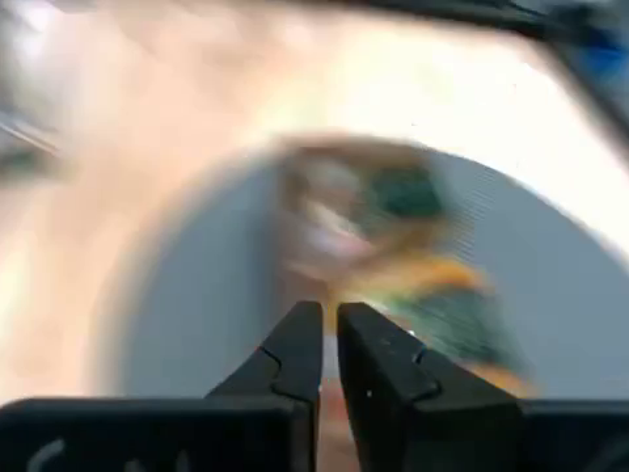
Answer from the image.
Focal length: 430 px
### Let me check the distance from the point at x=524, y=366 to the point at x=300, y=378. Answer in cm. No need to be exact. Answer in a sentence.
distance from the point at x=524, y=366 to the point at x=300, y=378 is roughly 24 cm

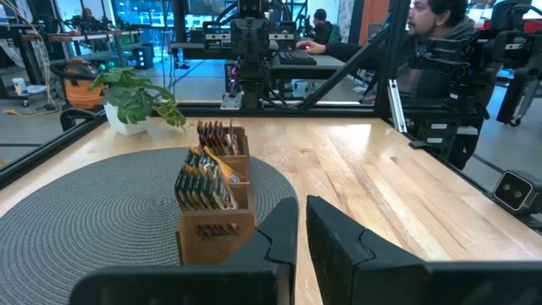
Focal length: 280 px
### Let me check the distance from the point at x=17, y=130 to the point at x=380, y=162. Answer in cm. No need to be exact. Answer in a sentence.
distance from the point at x=17, y=130 to the point at x=380, y=162 is roughly 322 cm

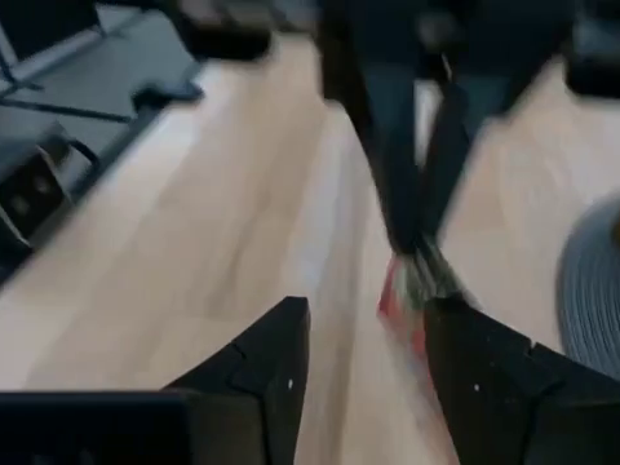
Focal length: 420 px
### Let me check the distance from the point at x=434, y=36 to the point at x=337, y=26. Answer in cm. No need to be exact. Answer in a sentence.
distance from the point at x=434, y=36 to the point at x=337, y=26 is roughly 3 cm

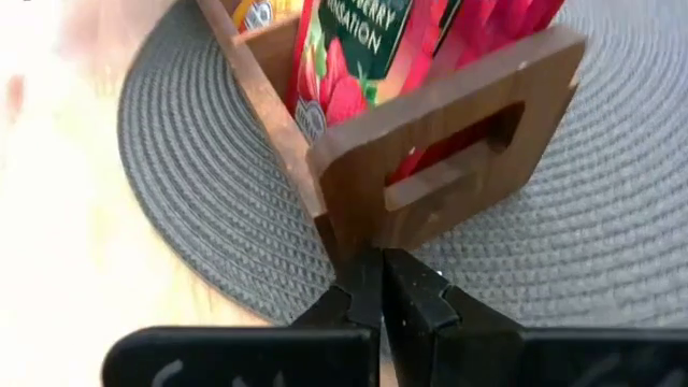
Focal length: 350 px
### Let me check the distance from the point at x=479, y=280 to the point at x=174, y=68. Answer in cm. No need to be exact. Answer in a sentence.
distance from the point at x=479, y=280 to the point at x=174, y=68 is roughly 21 cm

